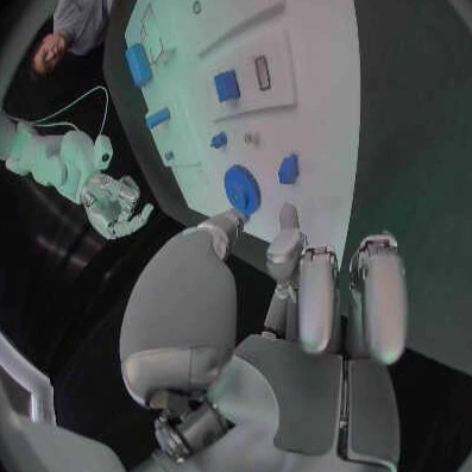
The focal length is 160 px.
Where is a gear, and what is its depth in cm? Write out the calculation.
Position in the image: (241, 188)
Edges: (226, 173), (258, 206)
Size in the image = sqrt((258 - 226)^2 + (206 - 173)^2) = 46 px
Physical size ≈ 5.8 cm
Distance from the camera = focal length * physical size / size in the image = 160 * 5.8 / 46 = 20.2 cm
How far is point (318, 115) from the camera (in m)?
0.11
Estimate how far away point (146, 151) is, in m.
0.40
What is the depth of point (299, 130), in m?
0.13
